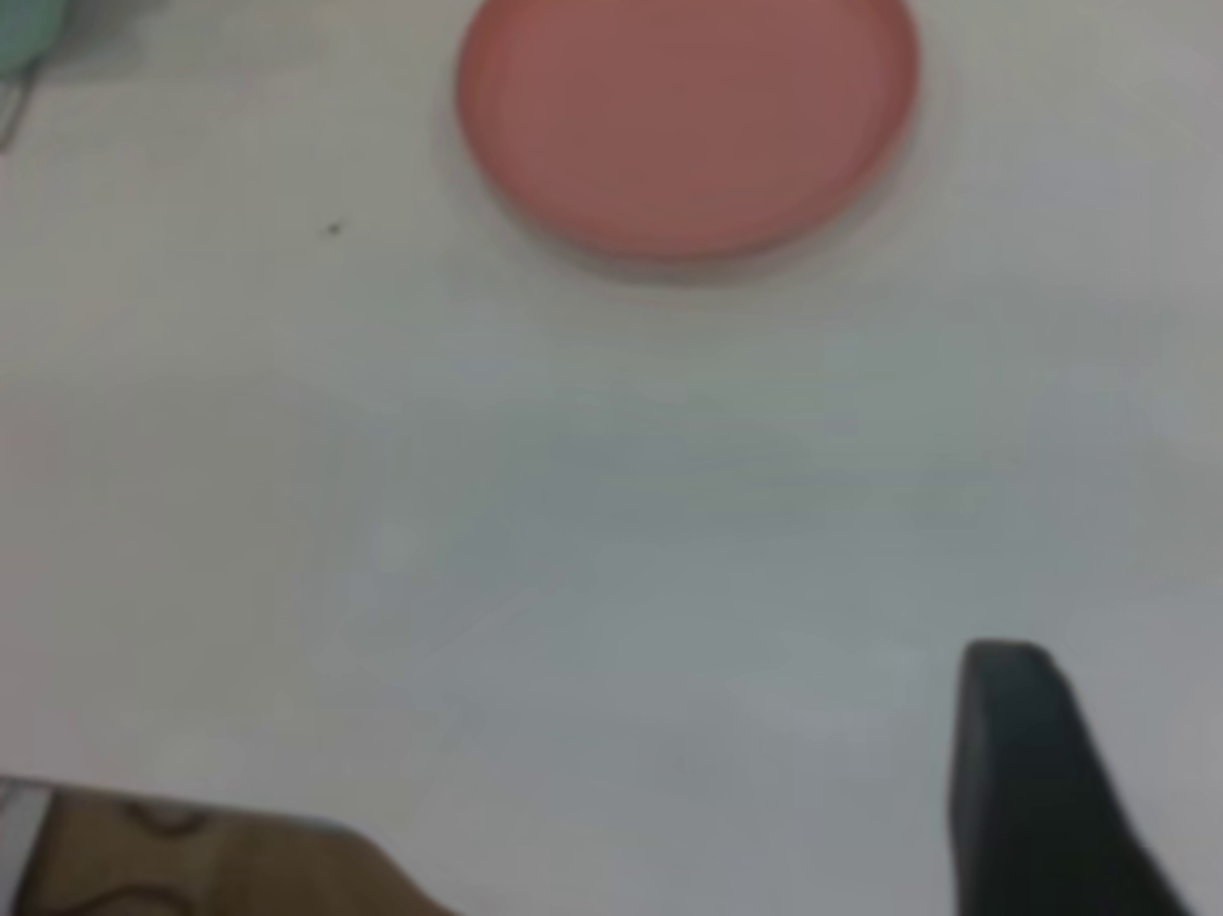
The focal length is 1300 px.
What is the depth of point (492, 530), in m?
0.493
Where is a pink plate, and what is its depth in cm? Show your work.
Location: (689, 78)
Edges: (458, 80), (917, 80)
Span in the image = 917 - 458 = 459 px
Actual span: about 20.1 cm
Distance = focal length * actual span / span in the image = 1300 * 20.1 / 459 = 56.9 cm
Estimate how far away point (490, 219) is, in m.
0.561
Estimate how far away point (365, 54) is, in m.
0.612
